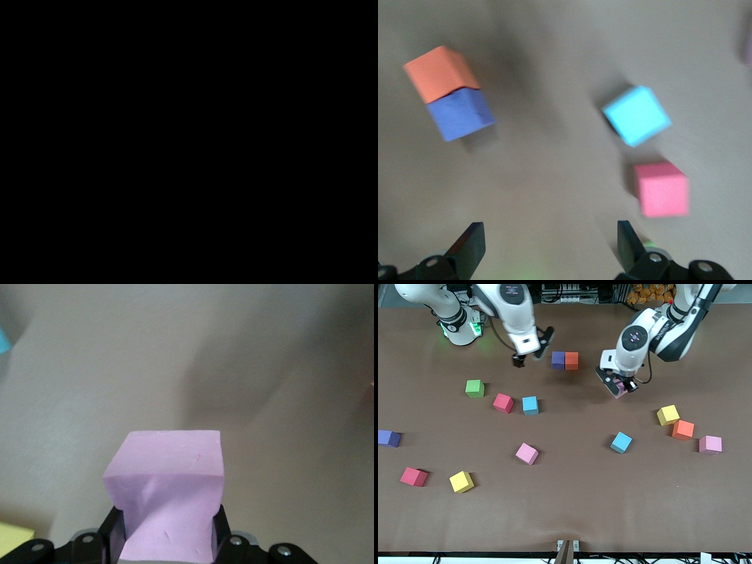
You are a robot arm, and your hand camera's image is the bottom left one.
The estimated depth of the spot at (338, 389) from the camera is 28 cm.
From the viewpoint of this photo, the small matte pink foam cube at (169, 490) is 13 cm away.
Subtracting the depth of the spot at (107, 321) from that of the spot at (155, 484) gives -11 cm.
